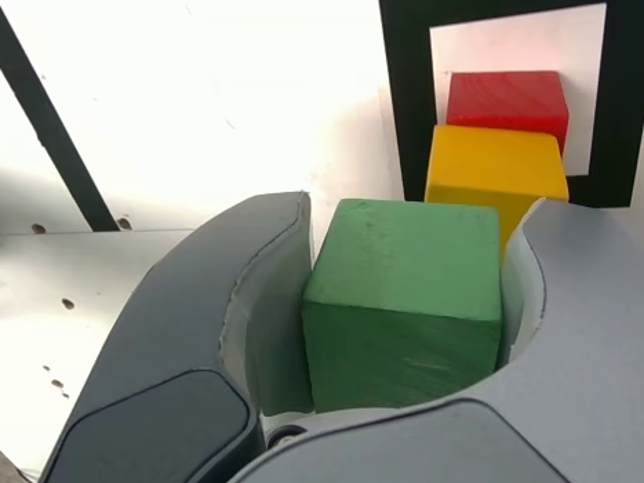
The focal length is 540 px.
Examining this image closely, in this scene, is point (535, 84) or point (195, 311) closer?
point (195, 311)

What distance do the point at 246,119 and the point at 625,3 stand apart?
15.6 centimetres

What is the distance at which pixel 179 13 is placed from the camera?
0.742 ft

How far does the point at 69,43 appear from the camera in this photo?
9.69 inches

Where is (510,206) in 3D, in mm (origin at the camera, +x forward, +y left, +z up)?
(159, -55, 10)

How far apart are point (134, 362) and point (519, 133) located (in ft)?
0.499

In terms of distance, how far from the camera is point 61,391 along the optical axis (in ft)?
1.505

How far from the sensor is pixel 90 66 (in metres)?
0.252

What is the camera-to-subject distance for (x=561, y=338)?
70 mm

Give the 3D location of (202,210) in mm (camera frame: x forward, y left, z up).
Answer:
(292, 65, 17)

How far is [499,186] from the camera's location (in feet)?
0.522

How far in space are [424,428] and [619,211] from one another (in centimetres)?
21.9

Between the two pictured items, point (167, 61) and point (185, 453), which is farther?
point (167, 61)

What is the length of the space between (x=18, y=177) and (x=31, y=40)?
90 millimetres

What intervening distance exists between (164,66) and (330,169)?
0.292 feet

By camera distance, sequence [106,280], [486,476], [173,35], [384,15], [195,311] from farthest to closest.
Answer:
[106,280] → [173,35] → [384,15] → [195,311] → [486,476]

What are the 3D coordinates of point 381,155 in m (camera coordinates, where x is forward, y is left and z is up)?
(0.249, -0.027, 0.040)

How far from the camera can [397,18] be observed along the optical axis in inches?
8.26

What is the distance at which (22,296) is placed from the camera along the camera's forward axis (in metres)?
0.381

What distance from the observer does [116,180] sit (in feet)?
0.958

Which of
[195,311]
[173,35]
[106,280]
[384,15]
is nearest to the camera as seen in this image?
[195,311]

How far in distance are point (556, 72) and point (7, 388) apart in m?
0.507

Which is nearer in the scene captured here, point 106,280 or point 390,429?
point 390,429
